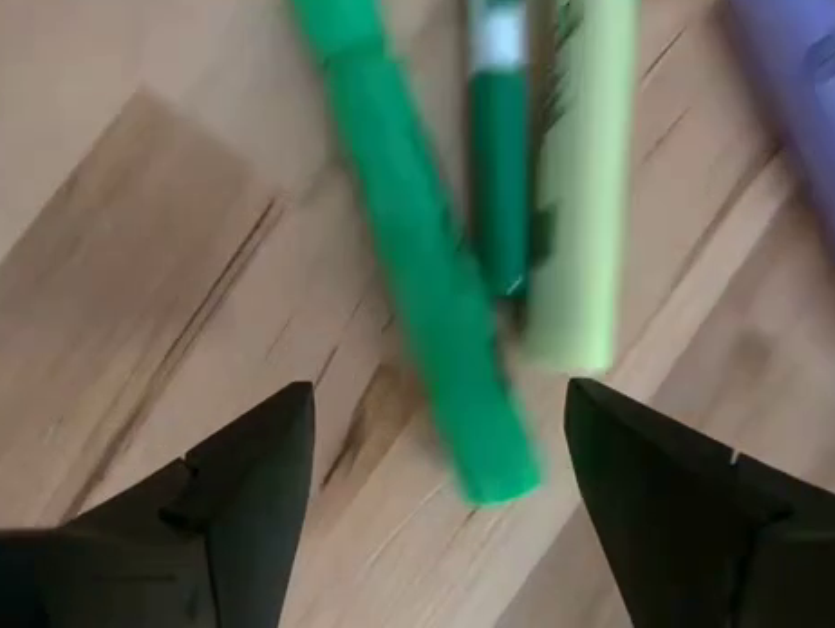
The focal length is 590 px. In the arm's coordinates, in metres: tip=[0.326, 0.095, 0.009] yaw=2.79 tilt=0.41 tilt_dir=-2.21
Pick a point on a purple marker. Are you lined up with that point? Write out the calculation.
Purple marker: pixel (821, 85)
Spot straight below the gripper: (435, 394)
Offset right in the picture: about 0.085 m
Offset up in the picture: about 0.067 m
Picture right, in the arm's axes = (cos(yaw), sin(yaw)) = (cos(2.79), sin(2.79)) = (-0.939, 0.344)
Picture up, in the arm's axes = (-sin(yaw), cos(yaw)) = (-0.344, -0.939)
Move = offset right * picture right + offset up * picture up = 0.085 * (-0.939, 0.344) + 0.067 * (-0.344, -0.939) = (-0.103, -0.034) m
Goal = tip + move = (0.326, 0.095) + (-0.103, -0.034) = (0.223, 0.061) m
Length of the move = sqrt((-0.103)^2 + (-0.034)^2) = 0.108 m
Lined up (within 0.02 m)? 0.108 >= 0.02, so no
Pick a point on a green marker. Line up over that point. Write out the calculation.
Green marker: pixel (499, 78)
Spot straight below the gripper: (435, 394)
Offset right in the picture: about 0.013 m
Offset up in the picture: about 0.066 m
Picture right, in the arm's axes = (cos(yaw), sin(yaw)) = (cos(2.79), sin(2.79)) = (-0.939, 0.344)
Picture up, in the arm's axes = (-sin(yaw), cos(yaw)) = (-0.344, -0.939)
Move = offset right * picture right + offset up * picture up = 0.013 * (-0.939, 0.344) + 0.066 * (-0.344, -0.939) = (-0.035, -0.058) m
Goal = tip + move = (0.326, 0.095) + (-0.035, -0.058) = (0.291, 0.037) m
Length of the move = sqrt((-0.035)^2 + (-0.058)^2) = 0.068 m
Lined up already (within 0.02 m)? 0.068 >= 0.02, so no
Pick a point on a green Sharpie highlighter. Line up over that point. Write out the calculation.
Green Sharpie highlighter: pixel (427, 259)
Spot straight below the gripper: (435, 394)
Offset right in the picture: about -0.002 m
Offset up in the picture: about 0.028 m
Picture right, in the arm's axes = (cos(yaw), sin(yaw)) = (cos(2.79), sin(2.79)) = (-0.939, 0.344)
Picture up, in the arm's axes = (-sin(yaw), cos(yaw)) = (-0.344, -0.939)
Move = offset right * picture right + offset up * picture up = -0.002 * (-0.939, 0.344) + 0.028 * (-0.344, -0.939) = (-0.008, -0.027) m
Goal = tip + move = (0.326, 0.095) + (-0.008, -0.027) = (0.318, 0.068) m
Length of the move = sqrt((-0.008)^2 + (-0.027)^2) = 0.028 m
Lined up already (within 0.02 m)? 0.028 >= 0.02, so no
